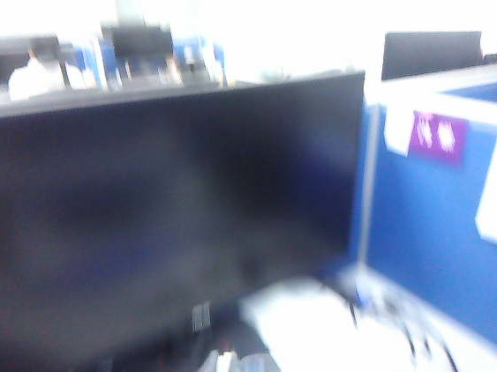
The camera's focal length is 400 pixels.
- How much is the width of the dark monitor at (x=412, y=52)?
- 0.15 m.
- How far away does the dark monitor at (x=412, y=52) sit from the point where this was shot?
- 1.58 m.
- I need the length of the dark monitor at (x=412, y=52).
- 0.41 m.
